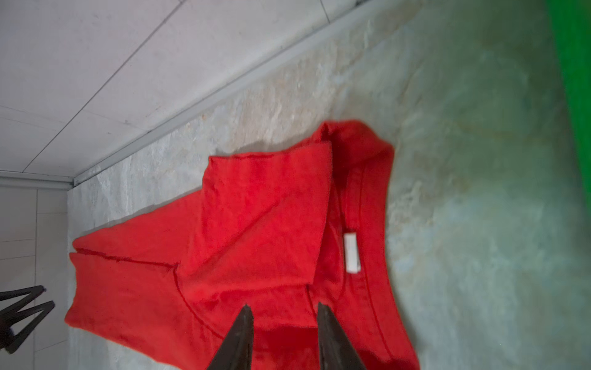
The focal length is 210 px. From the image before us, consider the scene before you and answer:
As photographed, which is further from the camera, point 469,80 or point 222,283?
point 222,283

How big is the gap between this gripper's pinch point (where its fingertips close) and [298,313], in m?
0.095

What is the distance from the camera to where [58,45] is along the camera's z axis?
0.186 m

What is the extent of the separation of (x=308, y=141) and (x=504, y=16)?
134 mm

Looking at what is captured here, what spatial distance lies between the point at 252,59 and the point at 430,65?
6.48 inches

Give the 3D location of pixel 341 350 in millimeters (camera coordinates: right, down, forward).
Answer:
(18, 45, 66)

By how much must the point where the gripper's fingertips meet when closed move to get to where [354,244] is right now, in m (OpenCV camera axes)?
(0.053, -0.017, 0.063)

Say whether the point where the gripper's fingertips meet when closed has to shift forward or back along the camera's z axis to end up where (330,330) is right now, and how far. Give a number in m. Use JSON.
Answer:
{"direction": "back", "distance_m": 0.020}

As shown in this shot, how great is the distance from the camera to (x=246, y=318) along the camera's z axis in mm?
82

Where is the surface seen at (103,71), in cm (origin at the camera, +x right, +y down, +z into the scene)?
(-19.2, -12.4, 21.8)

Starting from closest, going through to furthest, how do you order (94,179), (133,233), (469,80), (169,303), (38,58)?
(469,80), (38,58), (169,303), (133,233), (94,179)

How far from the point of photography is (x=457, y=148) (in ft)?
0.428

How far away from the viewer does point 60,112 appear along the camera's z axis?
0.276 m

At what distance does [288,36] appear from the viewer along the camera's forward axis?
0.196m

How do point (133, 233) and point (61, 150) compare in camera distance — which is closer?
point (133, 233)

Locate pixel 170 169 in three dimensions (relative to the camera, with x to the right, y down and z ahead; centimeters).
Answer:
(-16.7, -3.7, 30.0)

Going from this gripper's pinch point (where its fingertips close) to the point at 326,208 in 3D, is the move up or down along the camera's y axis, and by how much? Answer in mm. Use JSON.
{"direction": "up", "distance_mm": 41}

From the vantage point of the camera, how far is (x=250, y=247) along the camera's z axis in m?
0.196

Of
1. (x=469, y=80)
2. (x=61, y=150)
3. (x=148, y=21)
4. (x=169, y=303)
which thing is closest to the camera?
(x=469, y=80)

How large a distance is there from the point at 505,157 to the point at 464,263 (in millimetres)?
62

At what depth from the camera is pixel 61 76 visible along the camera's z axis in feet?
0.723

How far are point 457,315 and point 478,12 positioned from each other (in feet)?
0.573

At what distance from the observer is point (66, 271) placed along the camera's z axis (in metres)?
0.551

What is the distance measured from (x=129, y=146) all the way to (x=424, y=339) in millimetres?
486

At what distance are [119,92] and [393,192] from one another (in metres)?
0.319

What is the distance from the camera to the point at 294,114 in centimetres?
19.5

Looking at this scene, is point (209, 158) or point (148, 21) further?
point (209, 158)
